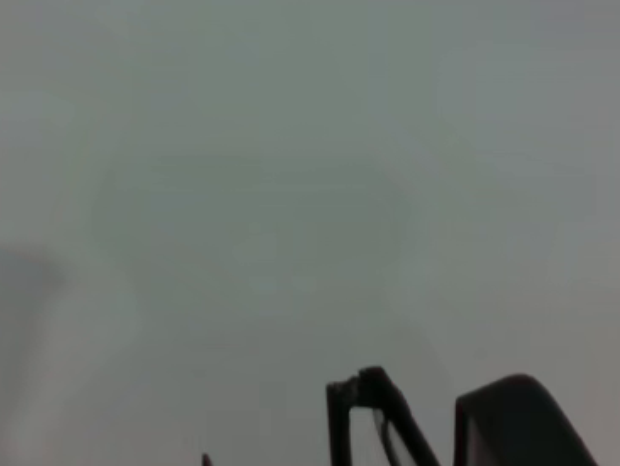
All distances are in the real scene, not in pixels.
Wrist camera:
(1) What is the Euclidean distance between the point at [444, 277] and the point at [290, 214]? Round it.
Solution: 5 cm
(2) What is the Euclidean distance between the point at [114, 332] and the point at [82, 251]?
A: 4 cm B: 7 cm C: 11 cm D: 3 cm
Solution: D
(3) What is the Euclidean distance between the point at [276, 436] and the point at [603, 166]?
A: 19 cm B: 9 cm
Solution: A
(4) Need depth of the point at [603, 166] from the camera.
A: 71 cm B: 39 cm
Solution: B
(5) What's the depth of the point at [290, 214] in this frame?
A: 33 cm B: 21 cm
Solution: A
